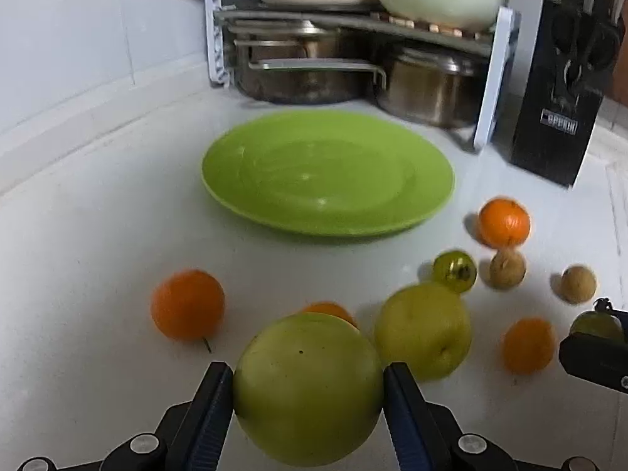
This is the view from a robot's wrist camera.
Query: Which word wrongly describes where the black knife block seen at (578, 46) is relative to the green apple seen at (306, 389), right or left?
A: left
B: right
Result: A
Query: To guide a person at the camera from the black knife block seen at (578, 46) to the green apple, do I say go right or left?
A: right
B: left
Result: B
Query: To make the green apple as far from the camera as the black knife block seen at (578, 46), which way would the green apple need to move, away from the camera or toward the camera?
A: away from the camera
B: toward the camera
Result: A
